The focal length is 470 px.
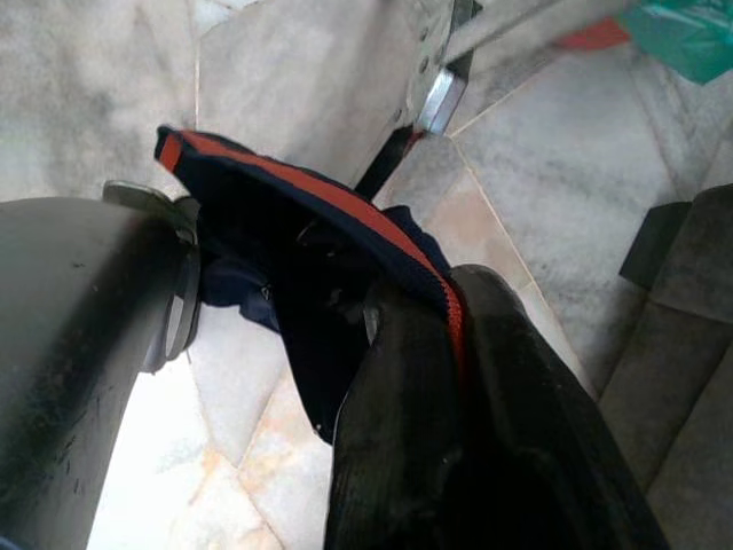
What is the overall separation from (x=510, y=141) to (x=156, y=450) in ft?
1.97

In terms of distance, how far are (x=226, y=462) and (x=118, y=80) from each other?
0.47 meters

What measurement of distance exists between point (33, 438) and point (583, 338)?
0.72 m

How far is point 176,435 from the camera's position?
57.4 centimetres

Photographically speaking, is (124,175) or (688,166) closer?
(124,175)

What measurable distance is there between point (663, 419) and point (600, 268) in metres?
0.24

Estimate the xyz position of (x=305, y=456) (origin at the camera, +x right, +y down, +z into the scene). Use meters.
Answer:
(-0.085, 0.259, 0.623)

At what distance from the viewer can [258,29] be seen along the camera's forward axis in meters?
0.50

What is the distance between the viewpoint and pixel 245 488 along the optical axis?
0.61 m

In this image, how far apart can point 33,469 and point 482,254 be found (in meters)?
0.57

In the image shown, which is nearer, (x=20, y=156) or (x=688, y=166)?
(x=20, y=156)

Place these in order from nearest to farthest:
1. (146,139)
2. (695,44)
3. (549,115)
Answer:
(695,44) < (146,139) < (549,115)

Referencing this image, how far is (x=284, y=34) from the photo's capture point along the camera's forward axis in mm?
504

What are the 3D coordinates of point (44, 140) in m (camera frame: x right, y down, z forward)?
(-0.334, -0.128, 0.475)

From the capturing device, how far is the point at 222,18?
0.49 metres

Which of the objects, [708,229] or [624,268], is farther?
[624,268]

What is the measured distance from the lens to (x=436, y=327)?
0.224 feet

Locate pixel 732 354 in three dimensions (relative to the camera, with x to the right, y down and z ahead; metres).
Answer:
(0.368, 0.091, 0.466)

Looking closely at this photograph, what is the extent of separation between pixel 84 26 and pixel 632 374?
73.4 centimetres

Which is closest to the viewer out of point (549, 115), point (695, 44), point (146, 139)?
point (695, 44)

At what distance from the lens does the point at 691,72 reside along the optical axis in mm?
430

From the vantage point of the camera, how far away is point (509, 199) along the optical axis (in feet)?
2.05

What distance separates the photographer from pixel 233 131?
511mm
